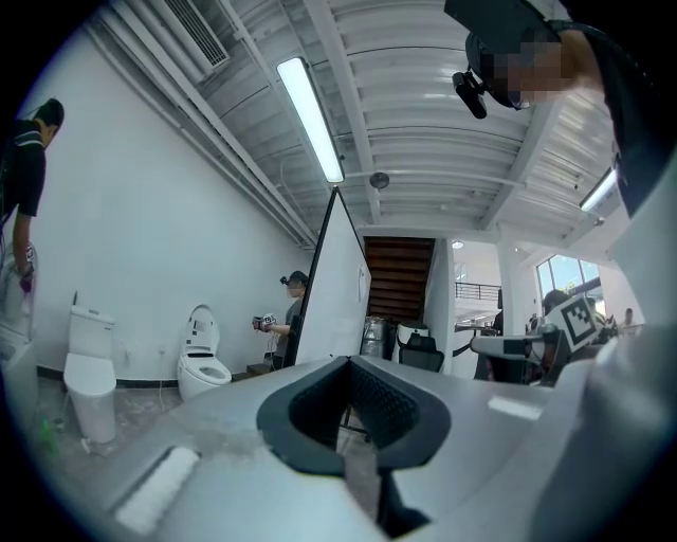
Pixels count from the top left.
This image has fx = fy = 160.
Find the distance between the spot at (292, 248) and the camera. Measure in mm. 3121 mm
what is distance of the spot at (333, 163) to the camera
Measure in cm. 136.1 cm
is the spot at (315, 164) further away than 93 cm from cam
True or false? true
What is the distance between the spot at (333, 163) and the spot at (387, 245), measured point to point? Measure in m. 1.788 m
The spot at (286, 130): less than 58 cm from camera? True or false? false
